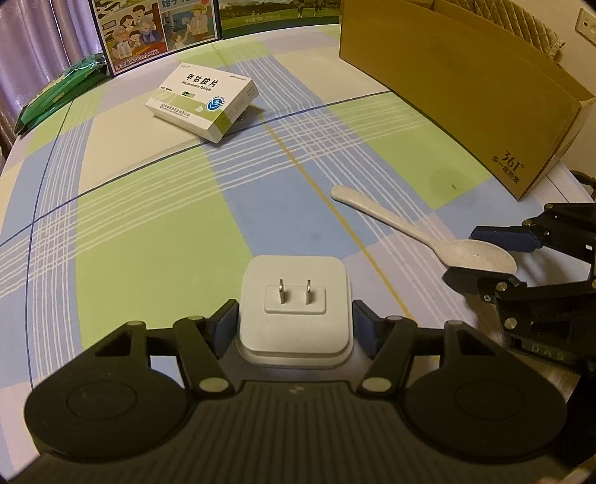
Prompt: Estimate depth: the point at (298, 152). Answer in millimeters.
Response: 247

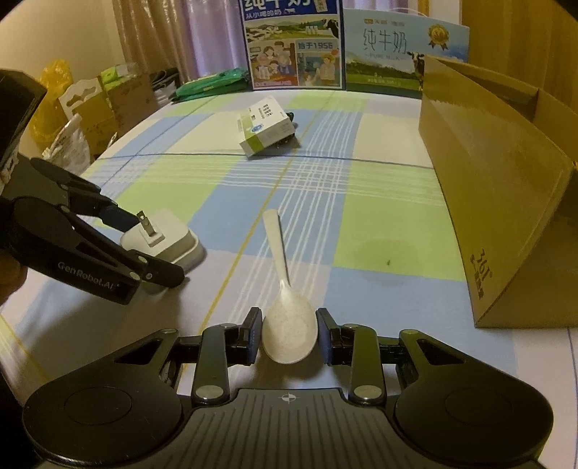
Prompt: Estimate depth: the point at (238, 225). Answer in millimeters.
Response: 247

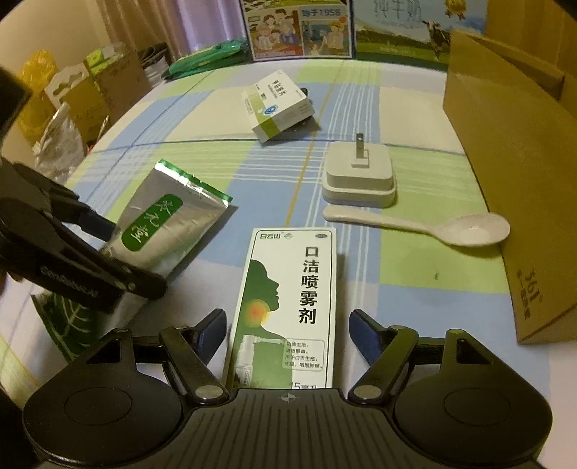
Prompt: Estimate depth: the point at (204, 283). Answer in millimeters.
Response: 195

